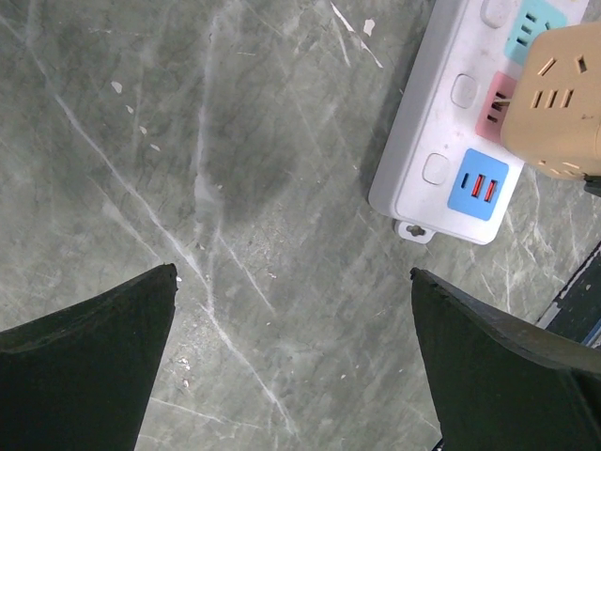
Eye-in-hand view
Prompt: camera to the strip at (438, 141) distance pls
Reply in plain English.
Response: Seen from the camera, the strip at (438, 141) lies at a depth of 20.7cm.

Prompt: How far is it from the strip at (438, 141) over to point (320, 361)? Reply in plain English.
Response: The 3D distance between the strip at (438, 141) and point (320, 361) comes to 14.9cm.

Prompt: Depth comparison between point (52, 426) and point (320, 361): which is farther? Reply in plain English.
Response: Between point (52, 426) and point (320, 361), the object deeper in the scene is point (320, 361).

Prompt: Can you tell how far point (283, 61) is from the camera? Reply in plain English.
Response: Relative to the camera, point (283, 61) sits at a depth of 20.1cm.

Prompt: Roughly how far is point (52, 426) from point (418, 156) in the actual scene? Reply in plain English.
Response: Straight-line distance, point (52, 426) to point (418, 156): 18.3cm.

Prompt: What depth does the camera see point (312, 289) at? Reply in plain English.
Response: From where the picture was taken, point (312, 289) is about 23.9cm away.

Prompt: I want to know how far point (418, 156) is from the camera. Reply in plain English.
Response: The camera is separated from point (418, 156) by 20.6cm.

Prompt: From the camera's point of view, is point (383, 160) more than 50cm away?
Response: nope

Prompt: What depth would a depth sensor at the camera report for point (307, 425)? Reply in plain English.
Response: Point (307, 425) has a depth from the camera of 26.3cm.

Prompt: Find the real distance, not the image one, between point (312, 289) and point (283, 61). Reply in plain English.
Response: Point (312, 289) and point (283, 61) sit about 12.6cm from each other.

